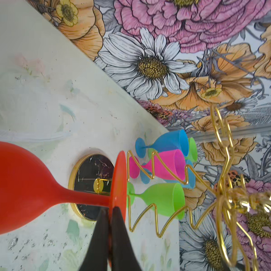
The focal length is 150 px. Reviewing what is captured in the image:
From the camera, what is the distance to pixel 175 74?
54.2 centimetres

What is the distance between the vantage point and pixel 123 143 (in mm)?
531

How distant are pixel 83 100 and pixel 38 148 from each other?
0.175 metres

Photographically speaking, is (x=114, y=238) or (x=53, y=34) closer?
(x=114, y=238)

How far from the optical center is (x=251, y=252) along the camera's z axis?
2.324 ft

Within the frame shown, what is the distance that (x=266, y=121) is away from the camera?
78.6 centimetres

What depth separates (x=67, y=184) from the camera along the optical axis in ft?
1.105

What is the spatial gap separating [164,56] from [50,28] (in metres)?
0.329

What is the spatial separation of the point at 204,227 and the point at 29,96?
2.952 feet

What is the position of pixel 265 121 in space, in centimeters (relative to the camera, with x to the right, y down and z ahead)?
(56.3, -6.0, 78.1)

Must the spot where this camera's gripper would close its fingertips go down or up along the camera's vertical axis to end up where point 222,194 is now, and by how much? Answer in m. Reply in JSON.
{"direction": "down", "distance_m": 0.028}

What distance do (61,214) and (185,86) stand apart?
54.8 cm

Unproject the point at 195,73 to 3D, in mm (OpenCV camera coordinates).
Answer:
(191, -192, 536)

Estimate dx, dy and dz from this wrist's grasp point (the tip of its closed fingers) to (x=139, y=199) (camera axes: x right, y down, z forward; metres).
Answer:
(0.025, 0.166, 0.466)

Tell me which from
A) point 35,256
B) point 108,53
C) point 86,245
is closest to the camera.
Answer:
point 35,256

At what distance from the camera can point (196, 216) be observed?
33.21 inches

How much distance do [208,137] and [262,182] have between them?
0.914 ft

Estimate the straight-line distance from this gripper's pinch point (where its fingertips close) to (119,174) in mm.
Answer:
33

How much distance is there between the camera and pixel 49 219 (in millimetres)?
294

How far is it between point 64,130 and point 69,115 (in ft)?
0.133

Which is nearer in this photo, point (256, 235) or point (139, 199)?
point (139, 199)

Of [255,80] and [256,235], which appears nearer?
[255,80]

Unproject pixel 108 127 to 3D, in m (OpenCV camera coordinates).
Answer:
(-0.089, -0.025, 0.482)

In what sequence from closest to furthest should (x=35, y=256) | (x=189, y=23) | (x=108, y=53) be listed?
(x=35, y=256) → (x=189, y=23) → (x=108, y=53)

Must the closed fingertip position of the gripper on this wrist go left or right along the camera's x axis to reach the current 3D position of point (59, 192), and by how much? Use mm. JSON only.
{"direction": "left", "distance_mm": 45}

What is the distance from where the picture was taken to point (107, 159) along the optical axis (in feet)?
1.409

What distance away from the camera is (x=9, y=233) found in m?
0.236
